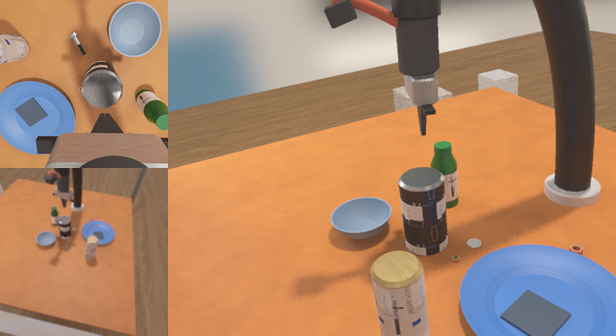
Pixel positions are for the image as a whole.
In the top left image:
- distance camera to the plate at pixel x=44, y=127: 39 cm
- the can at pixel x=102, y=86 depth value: 23 cm
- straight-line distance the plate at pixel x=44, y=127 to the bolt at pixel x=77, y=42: 23 cm
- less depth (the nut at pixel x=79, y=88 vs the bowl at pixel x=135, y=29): the bowl
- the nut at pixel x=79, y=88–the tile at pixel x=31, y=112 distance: 14 cm
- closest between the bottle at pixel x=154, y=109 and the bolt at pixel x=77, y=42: the bottle
